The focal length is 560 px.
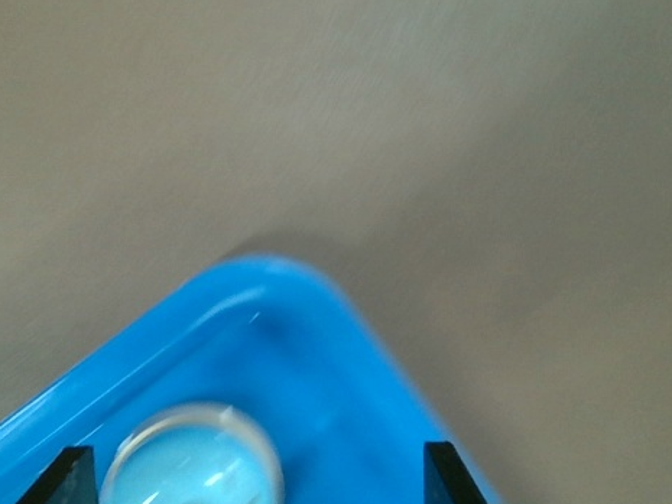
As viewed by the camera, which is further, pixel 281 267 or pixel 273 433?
pixel 273 433

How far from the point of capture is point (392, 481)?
0.229m

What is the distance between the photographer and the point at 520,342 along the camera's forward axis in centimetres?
23.8

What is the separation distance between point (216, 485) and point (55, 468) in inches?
2.87

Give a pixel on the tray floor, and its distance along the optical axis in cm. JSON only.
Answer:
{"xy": [322, 380], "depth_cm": 21.9}

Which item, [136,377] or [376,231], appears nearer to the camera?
[136,377]

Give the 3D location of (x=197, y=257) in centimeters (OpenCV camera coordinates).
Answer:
(-5.4, 0.2, 21.3)

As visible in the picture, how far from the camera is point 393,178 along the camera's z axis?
22.5 cm

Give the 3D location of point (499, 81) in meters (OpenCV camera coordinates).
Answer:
(0.066, -0.069, 0.230)

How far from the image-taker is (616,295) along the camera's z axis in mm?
245

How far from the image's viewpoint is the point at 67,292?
0.204 m

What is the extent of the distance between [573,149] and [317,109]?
0.108m

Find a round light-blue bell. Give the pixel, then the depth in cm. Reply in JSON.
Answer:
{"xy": [194, 494], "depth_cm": 18.7}

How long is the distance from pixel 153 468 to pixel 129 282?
0.068 meters

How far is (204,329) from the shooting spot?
18.7cm

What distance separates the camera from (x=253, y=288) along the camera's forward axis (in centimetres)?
18.4

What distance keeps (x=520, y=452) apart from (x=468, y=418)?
0.028 meters

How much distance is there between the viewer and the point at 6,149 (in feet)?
0.646

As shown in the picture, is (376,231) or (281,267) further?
(376,231)
